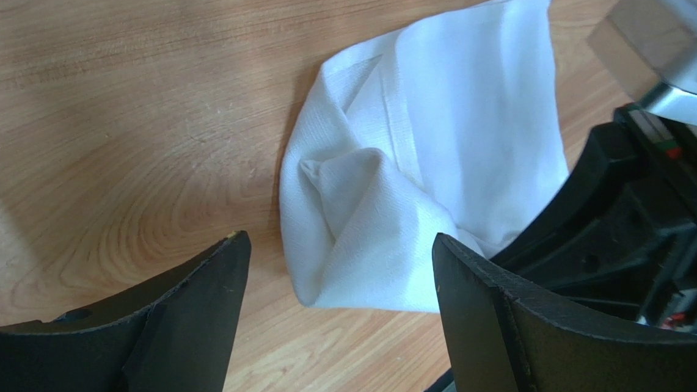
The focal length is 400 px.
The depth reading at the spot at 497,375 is 8.9 cm.
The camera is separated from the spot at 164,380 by 8.0 cm.
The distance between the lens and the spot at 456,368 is 11.9 cm.
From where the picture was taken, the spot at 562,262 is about 18.5 cm away.
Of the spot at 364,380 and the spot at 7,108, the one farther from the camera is the spot at 364,380.
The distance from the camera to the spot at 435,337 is 25.7 cm.
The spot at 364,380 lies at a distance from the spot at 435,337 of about 5.9 cm.
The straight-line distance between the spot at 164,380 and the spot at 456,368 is 8.2 cm.
